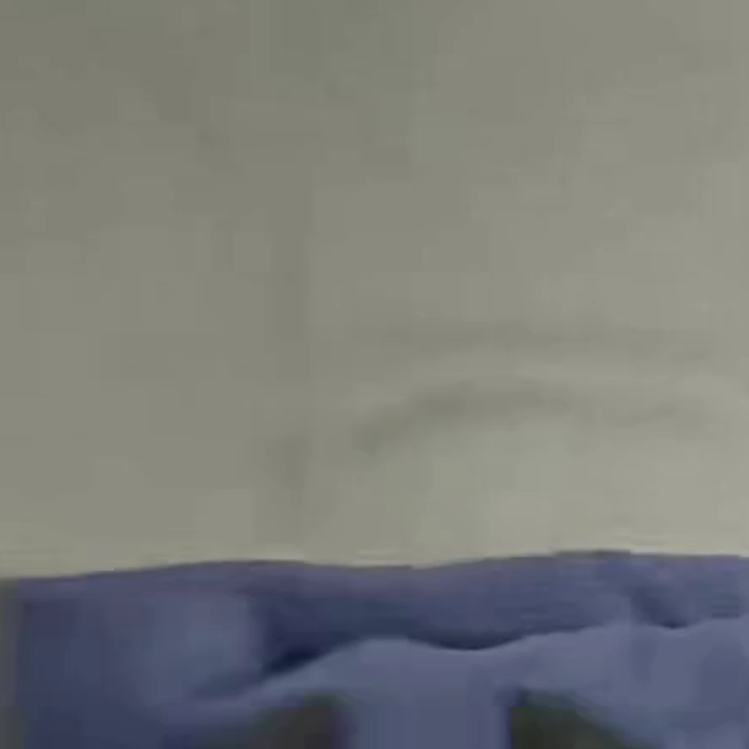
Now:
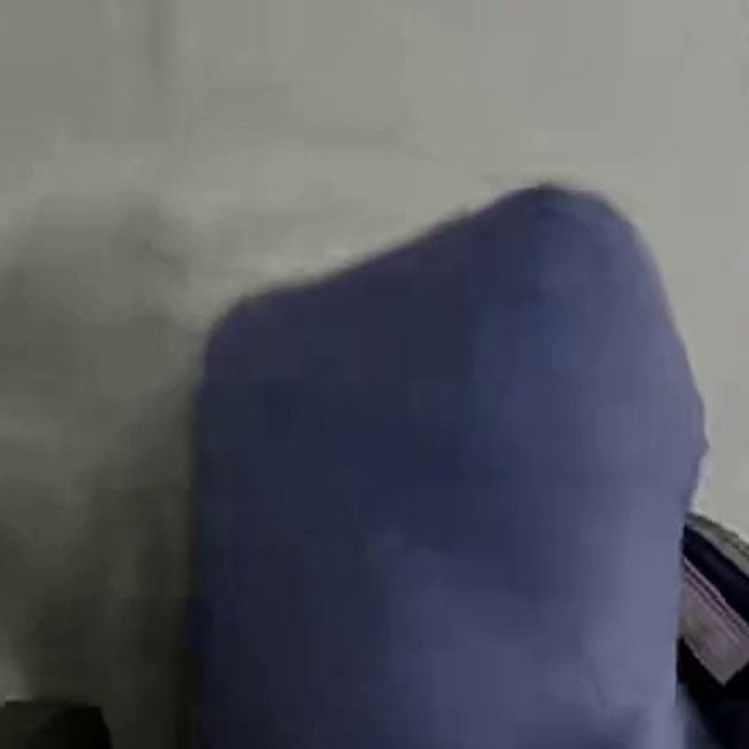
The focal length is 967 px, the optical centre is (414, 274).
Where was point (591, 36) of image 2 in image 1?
out of view
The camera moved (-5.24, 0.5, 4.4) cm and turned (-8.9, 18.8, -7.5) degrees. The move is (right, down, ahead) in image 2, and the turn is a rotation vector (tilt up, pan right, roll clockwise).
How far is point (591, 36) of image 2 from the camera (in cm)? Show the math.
Same point in image 1: out of view, so can't triangulate
Depth by eye: about 39.9 cm
